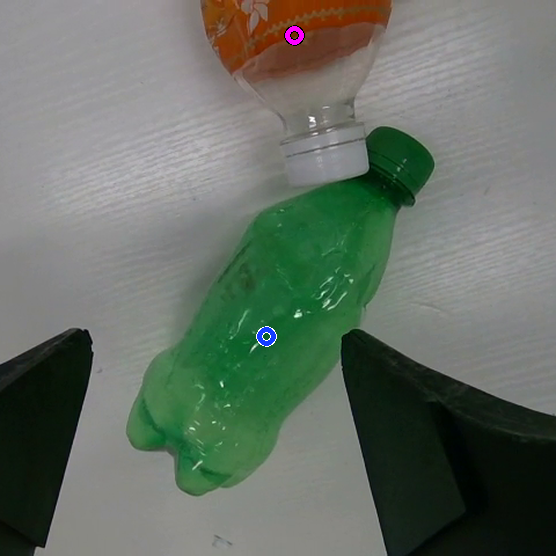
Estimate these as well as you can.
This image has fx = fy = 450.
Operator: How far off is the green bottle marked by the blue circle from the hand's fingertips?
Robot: approximately 2.3 cm
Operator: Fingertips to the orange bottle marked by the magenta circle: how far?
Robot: approximately 9.6 cm
